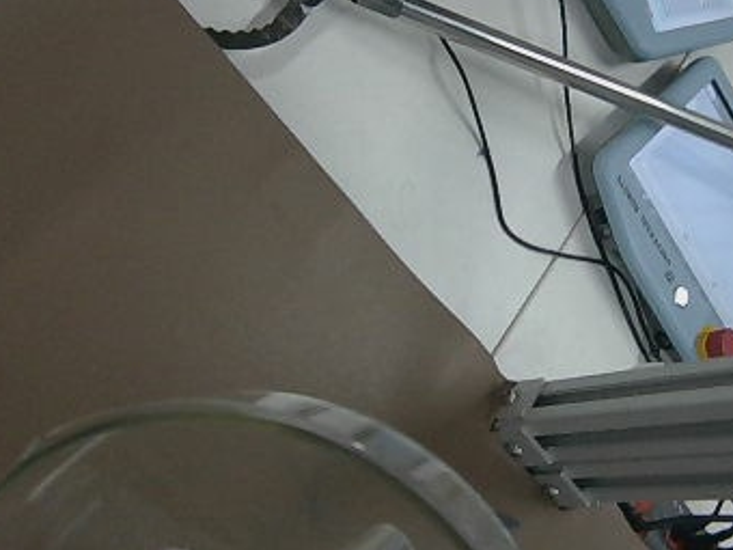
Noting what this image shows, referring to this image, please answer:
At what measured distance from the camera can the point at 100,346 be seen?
397 millimetres

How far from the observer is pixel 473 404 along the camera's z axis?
1.612 feet

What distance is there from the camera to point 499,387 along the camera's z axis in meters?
0.50

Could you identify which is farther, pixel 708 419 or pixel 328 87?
pixel 328 87

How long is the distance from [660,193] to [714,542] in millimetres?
255

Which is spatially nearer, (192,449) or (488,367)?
(192,449)

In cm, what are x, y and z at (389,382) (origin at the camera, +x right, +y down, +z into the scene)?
(1.1, 5.0, 46.7)

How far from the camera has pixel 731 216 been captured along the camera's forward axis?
2.578 feet

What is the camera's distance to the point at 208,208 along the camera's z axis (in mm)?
432

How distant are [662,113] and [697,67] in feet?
0.35

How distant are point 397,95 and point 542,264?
0.512ft

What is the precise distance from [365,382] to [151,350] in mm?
100

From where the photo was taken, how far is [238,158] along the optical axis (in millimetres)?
443

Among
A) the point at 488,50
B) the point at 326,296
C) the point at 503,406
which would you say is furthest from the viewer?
the point at 488,50

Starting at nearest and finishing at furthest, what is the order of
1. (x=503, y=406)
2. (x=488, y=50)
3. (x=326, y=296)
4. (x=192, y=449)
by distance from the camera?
(x=192, y=449) → (x=326, y=296) → (x=503, y=406) → (x=488, y=50)

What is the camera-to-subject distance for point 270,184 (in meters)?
0.45

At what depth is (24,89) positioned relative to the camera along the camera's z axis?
0.40m

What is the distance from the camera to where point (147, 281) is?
1.350 ft

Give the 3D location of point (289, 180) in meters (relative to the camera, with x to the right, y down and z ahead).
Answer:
(-0.034, -0.043, 0.456)

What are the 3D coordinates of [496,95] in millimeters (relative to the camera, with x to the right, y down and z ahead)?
(91, -125, 689)

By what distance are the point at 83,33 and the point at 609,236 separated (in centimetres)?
42.8

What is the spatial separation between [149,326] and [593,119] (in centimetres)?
44.4

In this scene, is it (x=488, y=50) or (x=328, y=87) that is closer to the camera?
(x=328, y=87)
